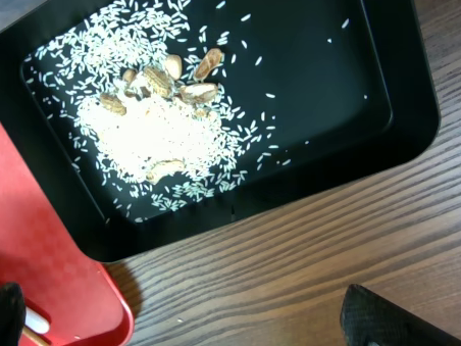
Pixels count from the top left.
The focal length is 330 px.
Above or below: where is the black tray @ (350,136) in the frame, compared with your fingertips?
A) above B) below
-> A
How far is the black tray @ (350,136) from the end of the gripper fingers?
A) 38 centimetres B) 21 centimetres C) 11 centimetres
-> B
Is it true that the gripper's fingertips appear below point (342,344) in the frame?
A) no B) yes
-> A
